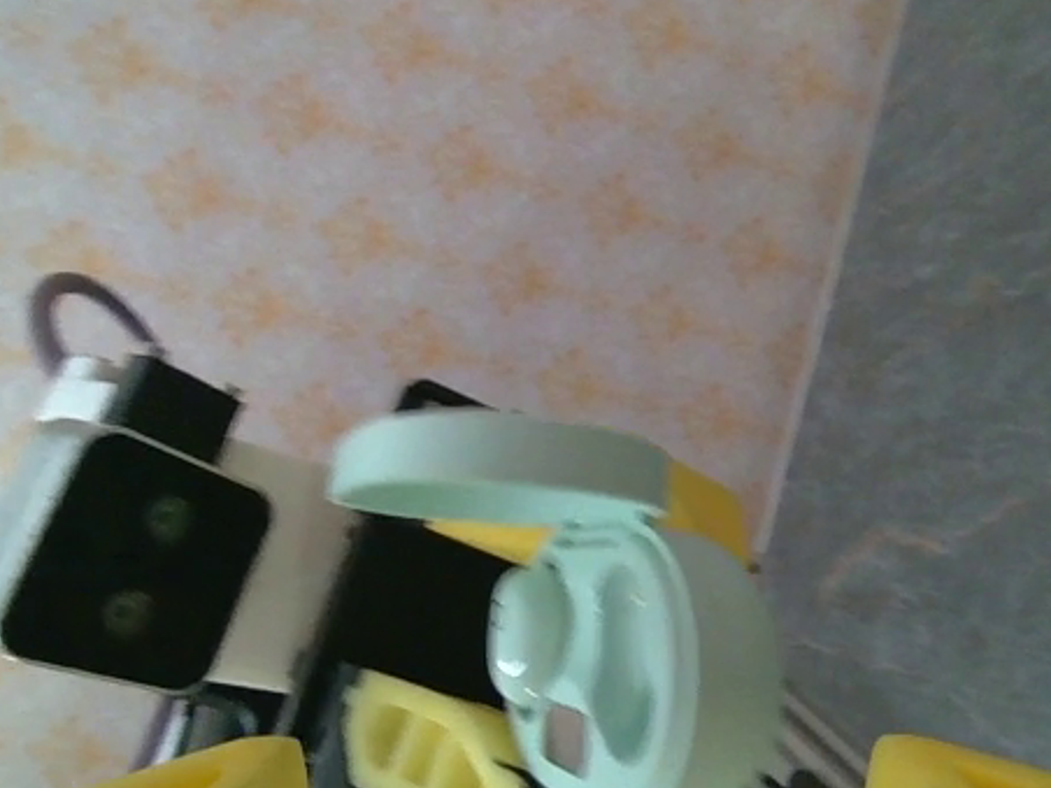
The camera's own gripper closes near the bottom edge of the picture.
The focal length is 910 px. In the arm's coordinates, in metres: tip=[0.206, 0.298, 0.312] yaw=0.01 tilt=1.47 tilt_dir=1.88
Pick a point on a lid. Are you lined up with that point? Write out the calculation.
Lid: pixel (452, 466)
Going straight down, the gripper lands: right of the image
Offset right in the image ≈ 0.009 m (as if seen from straight overhead; perspective puts the point's pixel left of the landing spot)
Offset up in the image ≈ 0.030 m
Image right, in the arm's axes = (cos(yaw), sin(yaw)) = (cos(0.01), sin(0.01)) = (1.000, 0.010)
Image up, in the arm's axes = (-sin(yaw), cos(yaw)) = (-0.010, 1.000)
Move = offset right * image right + offset up * image up = 0.009 * (1.000, 0.010) + 0.030 * (-0.010, 1.000) = (0.009, 0.030) m
Target = tip + move = (0.206, 0.298) + (0.009, 0.030) = (0.215, 0.328) m
Length of the move = sqrt(0.009^2 + 0.030^2) = 0.031 m
Lined up (within 0.02 m)? 0.031 >= 0.02, so no
